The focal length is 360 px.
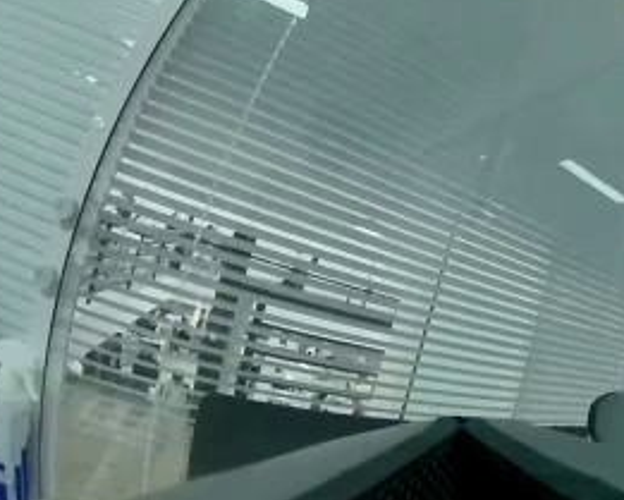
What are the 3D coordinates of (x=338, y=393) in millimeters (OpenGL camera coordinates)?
(33, -231, -575)

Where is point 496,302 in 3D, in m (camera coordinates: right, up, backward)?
(0.339, -0.104, -0.616)

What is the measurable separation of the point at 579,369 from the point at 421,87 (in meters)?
0.73

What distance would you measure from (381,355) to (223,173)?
0.37 meters

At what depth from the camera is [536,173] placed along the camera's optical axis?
24.75 inches

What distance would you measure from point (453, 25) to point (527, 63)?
0.19 metres

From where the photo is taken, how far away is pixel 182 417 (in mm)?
542

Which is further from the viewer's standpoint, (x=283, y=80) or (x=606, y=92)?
(x=606, y=92)

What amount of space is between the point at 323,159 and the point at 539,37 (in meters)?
0.58

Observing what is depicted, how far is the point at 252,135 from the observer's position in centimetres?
55.0

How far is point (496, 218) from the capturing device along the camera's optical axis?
0.61 m

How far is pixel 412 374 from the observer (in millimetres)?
595

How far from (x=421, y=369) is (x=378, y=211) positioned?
286mm

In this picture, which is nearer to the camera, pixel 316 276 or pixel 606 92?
pixel 316 276

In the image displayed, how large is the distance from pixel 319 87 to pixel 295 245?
250 millimetres

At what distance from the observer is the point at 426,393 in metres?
0.60

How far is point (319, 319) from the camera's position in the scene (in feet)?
1.88

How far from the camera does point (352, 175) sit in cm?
57.5

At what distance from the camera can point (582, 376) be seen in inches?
25.93

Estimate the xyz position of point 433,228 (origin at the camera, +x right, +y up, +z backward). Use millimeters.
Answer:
(205, 38, -597)

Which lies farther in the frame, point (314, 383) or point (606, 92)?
point (606, 92)
